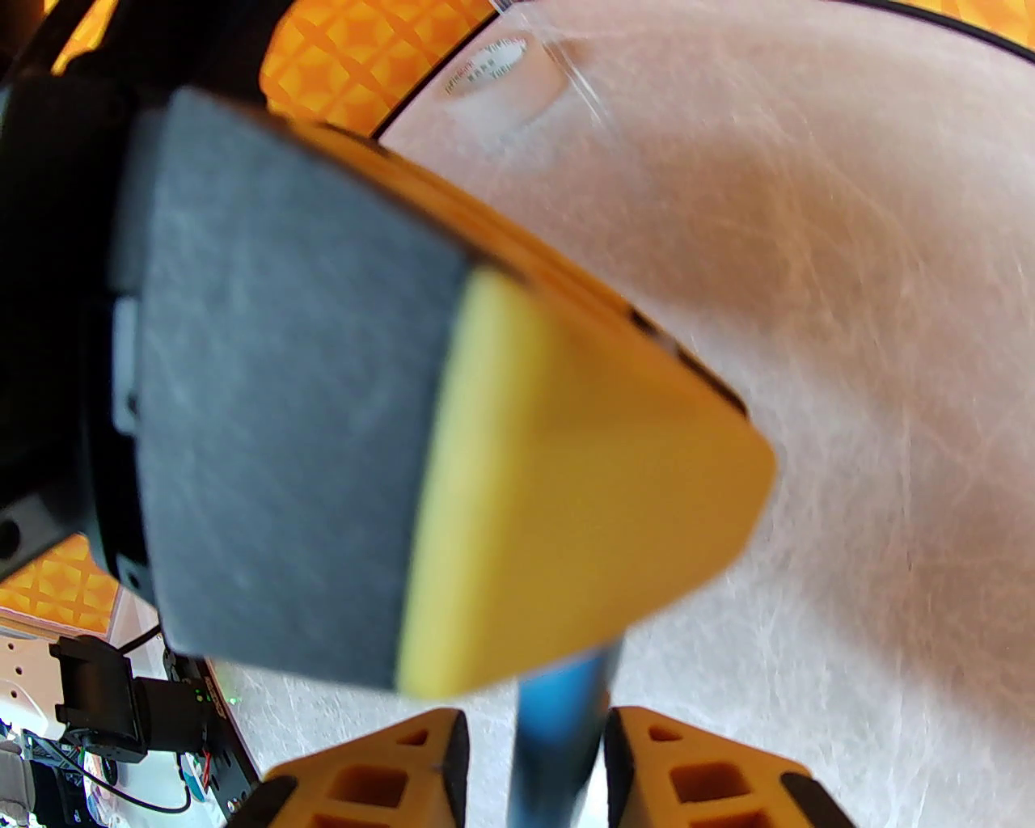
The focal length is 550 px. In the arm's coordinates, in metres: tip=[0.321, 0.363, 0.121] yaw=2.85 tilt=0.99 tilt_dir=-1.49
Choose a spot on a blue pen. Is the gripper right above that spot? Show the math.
Blue pen: at (563, 749)
Where the gripper would land: (681, 683)
Gap right in the image ≈ 0.010 m, after correcting for the viewing angle (in raw pixels, the point is left of the landing spot)
Gap up in the image ≈ -0.005 m
Image right, in the arm's axes = (cos(yaw), sin(yaw)) = (cos(2.85), sin(2.85)) = (-0.958, 0.287)
Image up, in the arm's axes = (-sin(yaw), cos(yaw)) = (-0.287, -0.958)
Move = gap right × image right + gap up × image up = 0.010 × (-0.958, 0.287) + (-0.005) × (-0.287, -0.958) = (-0.008, 0.008) m
Target = tip + move = (0.321, 0.363) + (-0.008, 0.008) = (0.313, 0.371) m
Distance to move = √((-0.008)² + 0.008²) = 0.011 m
Lined up (within 0.02 m)? 0.011 < 0.02, so yes
